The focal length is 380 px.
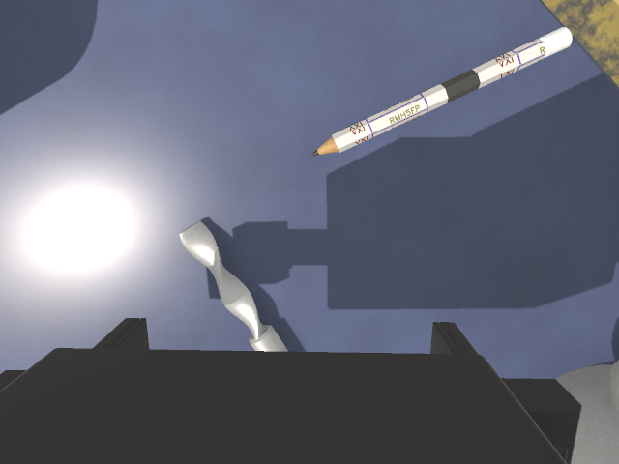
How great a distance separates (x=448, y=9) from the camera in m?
0.140

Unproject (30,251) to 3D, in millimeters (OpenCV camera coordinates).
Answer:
(-119, 8, 163)

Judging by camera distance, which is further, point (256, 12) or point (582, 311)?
point (582, 311)

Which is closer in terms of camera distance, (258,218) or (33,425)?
(33,425)

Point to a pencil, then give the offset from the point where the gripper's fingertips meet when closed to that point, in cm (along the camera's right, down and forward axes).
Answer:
[448,91], offset (5.9, -9.1, 0.4)

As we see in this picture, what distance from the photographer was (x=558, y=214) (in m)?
0.160

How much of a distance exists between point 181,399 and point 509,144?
150 millimetres

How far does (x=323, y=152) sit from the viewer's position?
0.148m

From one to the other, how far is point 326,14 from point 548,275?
0.143m

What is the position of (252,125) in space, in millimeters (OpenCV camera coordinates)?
(-22, -42, 150)

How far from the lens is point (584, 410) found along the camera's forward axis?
0.162 m

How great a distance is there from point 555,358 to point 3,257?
252 mm

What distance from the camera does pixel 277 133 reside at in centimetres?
15.1

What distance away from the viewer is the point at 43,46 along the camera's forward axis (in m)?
0.142

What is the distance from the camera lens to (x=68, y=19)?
140 mm

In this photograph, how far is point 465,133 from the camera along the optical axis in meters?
0.152

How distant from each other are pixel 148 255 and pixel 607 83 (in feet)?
0.647

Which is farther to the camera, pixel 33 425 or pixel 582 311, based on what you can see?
pixel 582 311
